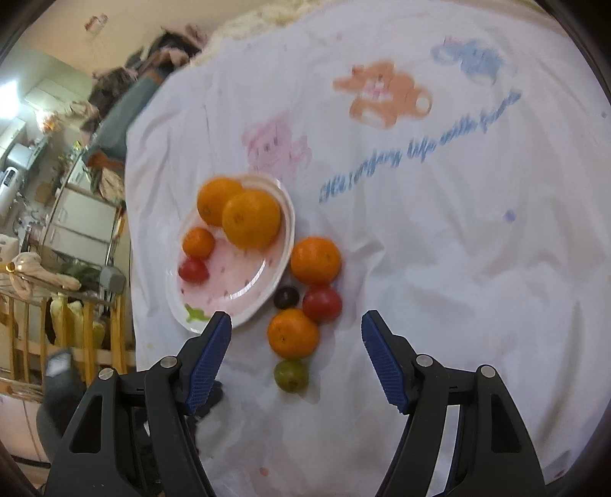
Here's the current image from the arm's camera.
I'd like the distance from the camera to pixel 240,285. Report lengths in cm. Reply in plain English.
The camera sees pixel 240,285 at a depth of 25.3 cm.
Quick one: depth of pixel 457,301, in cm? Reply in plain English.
Pixel 457,301 appears at a camera distance of 14.0 cm.
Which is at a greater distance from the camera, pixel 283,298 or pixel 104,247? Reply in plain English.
Of pixel 283,298 and pixel 104,247, the one farther from the camera is pixel 104,247.
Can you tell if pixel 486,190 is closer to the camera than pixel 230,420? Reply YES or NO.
YES
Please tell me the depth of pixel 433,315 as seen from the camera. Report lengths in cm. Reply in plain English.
As far as I can tell, pixel 433,315 is 14.7 cm from the camera.
